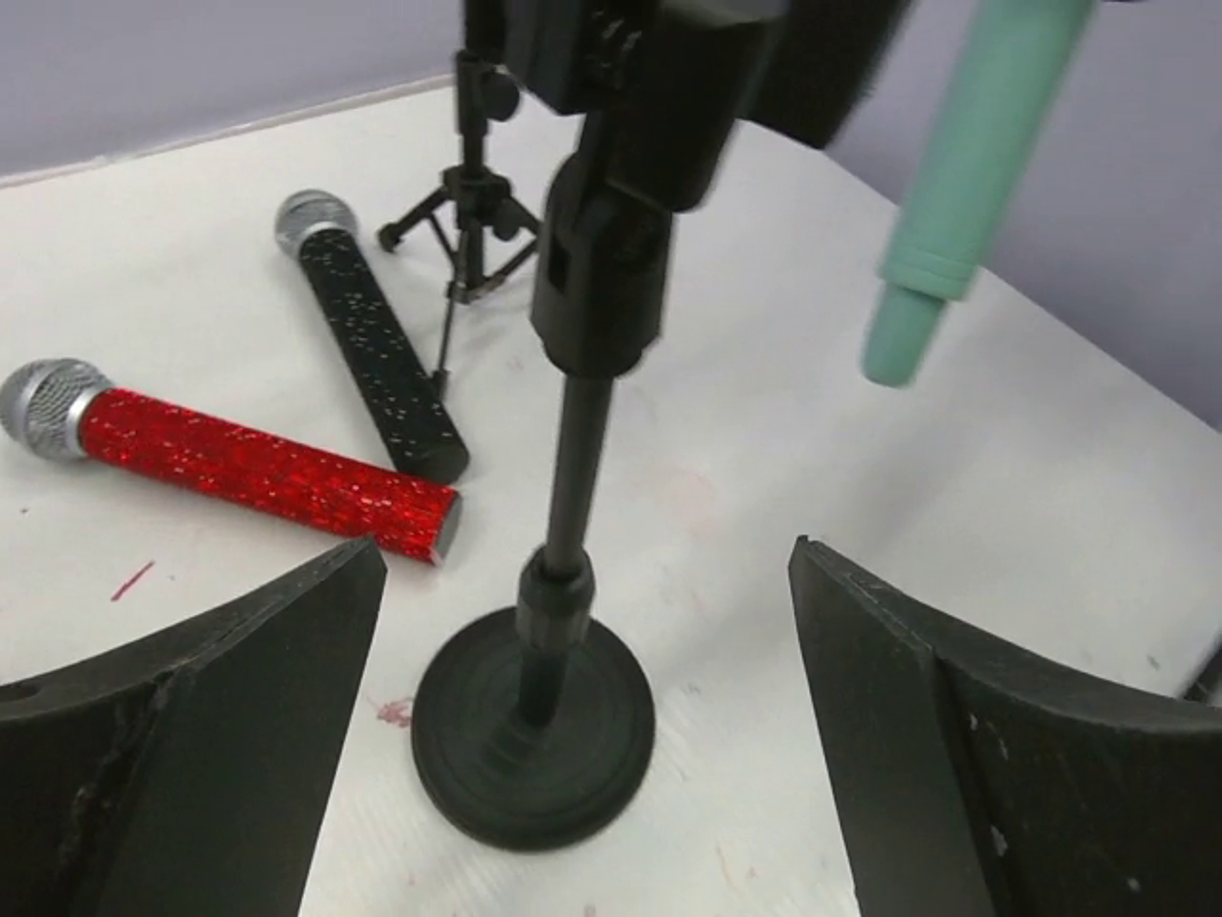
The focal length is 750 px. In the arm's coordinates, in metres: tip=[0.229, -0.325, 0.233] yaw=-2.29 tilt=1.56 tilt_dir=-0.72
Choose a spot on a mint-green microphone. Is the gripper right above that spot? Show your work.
Mint-green microphone: pixel (1020, 48)
Going straight down, the gripper lands at: (527, 824)
Gap right in the picture ~ 0.121 m
Gap up in the picture ~ 0.158 m
Picture right, in the arm's axes = (cos(yaw), sin(yaw)) = (cos(-2.29), sin(-2.29)) = (-0.659, -0.752)
Picture up, in the arm's axes = (-sin(yaw), cos(yaw)) = (0.752, -0.659)
Move = gap right * picture right + gap up * picture up = 0.121 * (-0.659, -0.752) + 0.158 * (0.752, -0.659) = (0.039, -0.195) m
New position = tip + move = (0.229, -0.325) + (0.039, -0.195) = (0.268, -0.520) m
Length of the move = sqrt(0.039**2 + (-0.195)**2) = 0.199 m
Lined up (within 0.02 m)? 0.199 >= 0.02, so no
